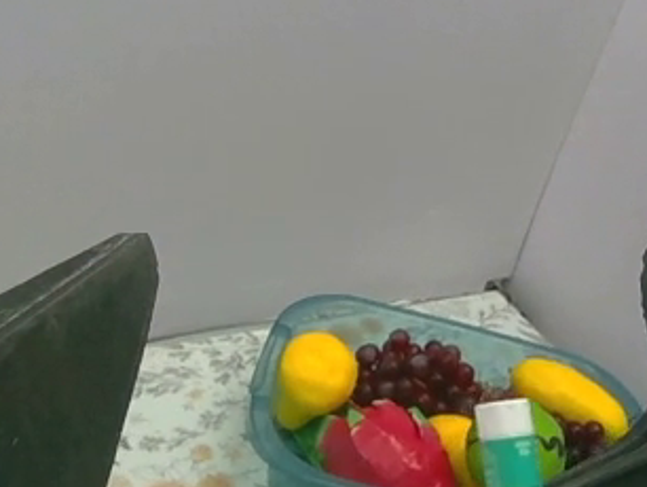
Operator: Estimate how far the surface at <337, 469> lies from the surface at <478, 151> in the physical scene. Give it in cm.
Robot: 42 centimeters.
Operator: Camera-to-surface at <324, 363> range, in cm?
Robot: 74 centimeters.
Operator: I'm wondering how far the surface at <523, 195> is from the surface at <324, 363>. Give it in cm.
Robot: 42 centimeters.
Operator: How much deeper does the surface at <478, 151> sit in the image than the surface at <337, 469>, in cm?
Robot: 25 centimeters.
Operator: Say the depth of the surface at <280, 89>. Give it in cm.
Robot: 77 centimeters.
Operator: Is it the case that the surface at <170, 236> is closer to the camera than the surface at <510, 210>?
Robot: Yes.
